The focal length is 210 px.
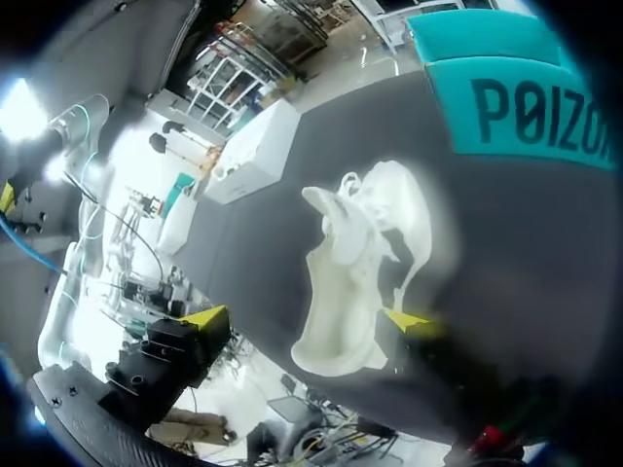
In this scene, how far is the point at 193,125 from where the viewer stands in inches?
158.86

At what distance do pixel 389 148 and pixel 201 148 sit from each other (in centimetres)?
514.9

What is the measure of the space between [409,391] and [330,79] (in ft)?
10.936

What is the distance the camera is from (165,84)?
326.6cm

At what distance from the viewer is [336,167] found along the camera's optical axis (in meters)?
0.407

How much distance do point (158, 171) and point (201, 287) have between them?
14.153ft

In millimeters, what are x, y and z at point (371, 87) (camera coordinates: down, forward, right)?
(-400, 431, 180)

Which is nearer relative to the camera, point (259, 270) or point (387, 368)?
point (387, 368)

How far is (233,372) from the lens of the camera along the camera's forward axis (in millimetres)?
1565

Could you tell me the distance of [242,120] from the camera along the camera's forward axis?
10.443 ft

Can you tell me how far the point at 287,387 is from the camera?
1.094m

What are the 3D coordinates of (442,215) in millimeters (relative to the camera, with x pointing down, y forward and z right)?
(-26, 230, 184)

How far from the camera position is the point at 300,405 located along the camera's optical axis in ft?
2.721

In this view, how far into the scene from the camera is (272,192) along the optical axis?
551 millimetres

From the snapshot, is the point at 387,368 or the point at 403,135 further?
the point at 403,135

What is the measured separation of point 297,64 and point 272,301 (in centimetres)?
523.9

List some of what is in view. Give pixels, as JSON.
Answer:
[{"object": "teal box", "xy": [517, 107]}, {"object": "shoe", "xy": [364, 262]}]

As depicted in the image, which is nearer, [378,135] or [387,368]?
[387,368]
